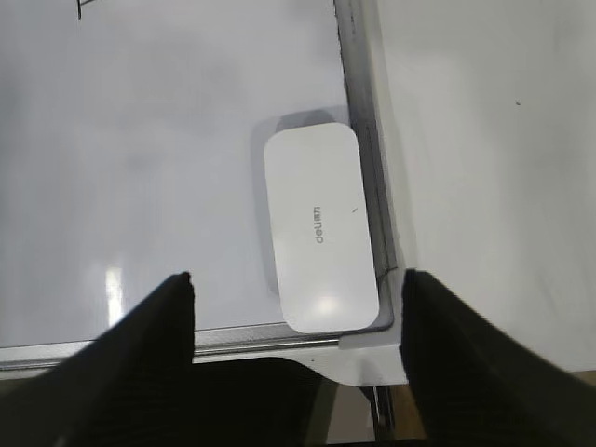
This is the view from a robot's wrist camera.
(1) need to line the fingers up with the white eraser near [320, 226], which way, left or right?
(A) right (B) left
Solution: A
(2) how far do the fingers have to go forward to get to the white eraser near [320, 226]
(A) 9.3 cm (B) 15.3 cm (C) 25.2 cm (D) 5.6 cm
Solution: B
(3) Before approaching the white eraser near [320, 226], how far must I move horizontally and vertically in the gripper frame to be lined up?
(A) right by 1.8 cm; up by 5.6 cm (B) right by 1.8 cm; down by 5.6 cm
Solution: B
